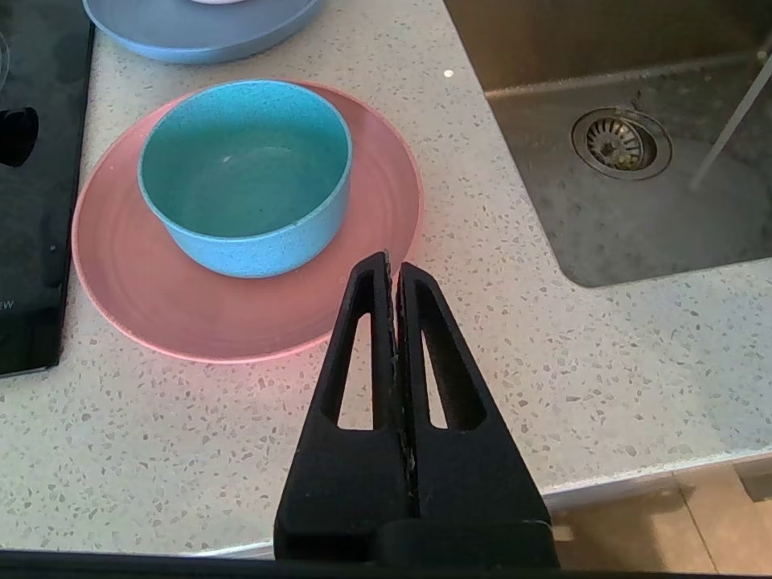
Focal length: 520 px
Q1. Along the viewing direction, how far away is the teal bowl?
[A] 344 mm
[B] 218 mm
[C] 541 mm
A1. [A] 344 mm

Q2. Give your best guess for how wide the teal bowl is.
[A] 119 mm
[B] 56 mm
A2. [A] 119 mm

